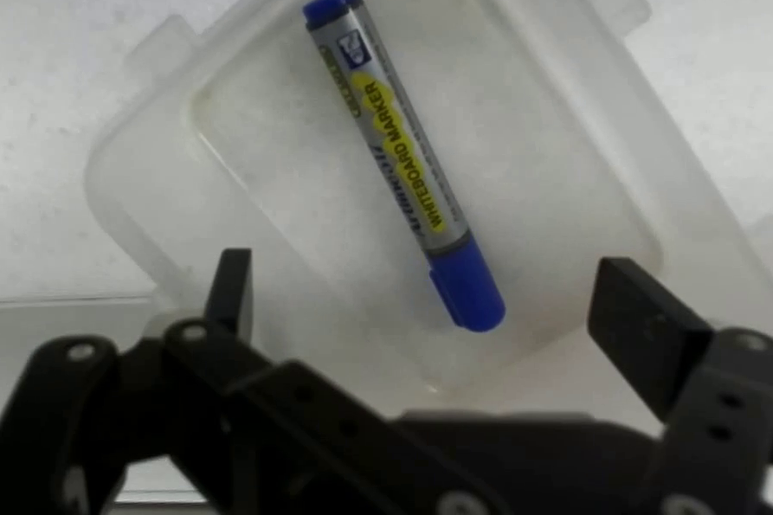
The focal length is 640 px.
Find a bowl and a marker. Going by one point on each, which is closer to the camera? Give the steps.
Bowl: pixel (132, 170), depth ~ 23.5 cm
Marker: pixel (406, 143), depth ~ 20.0 cm
Depths: 20.0 < 23.5
Closer: marker
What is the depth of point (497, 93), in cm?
21.4
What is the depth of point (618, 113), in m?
0.214
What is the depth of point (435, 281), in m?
0.228
